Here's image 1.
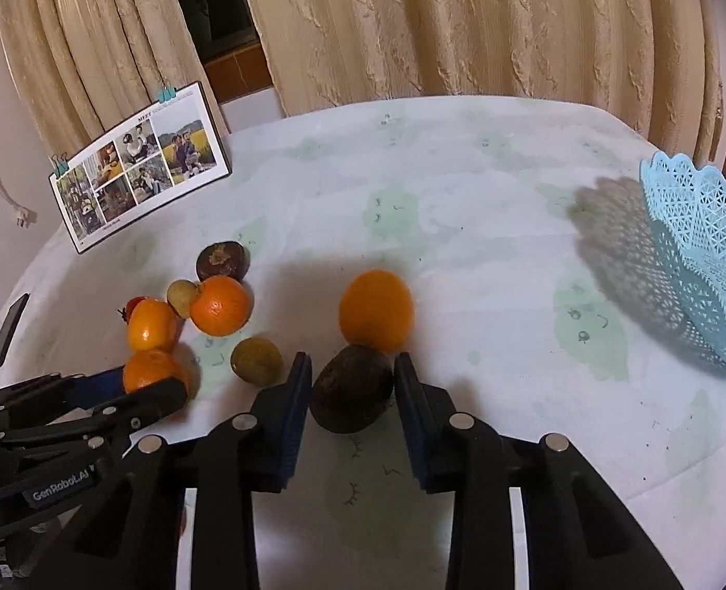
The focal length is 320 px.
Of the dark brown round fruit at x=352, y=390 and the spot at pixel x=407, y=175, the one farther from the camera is the spot at pixel x=407, y=175.
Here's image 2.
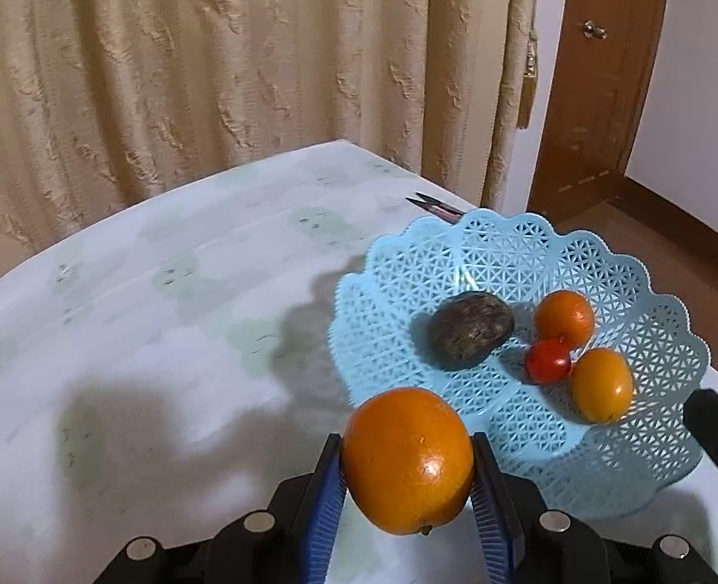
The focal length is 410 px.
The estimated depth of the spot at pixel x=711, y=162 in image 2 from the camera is 1.438 m.
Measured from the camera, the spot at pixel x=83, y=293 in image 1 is 0.271 m away.
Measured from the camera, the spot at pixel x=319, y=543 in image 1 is 0.103 m away.
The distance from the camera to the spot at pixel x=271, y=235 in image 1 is 0.255 m.
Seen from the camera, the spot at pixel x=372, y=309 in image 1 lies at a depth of 0.145 m.
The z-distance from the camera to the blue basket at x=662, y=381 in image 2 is 0.186 m.
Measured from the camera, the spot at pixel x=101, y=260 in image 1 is 0.313 m away.
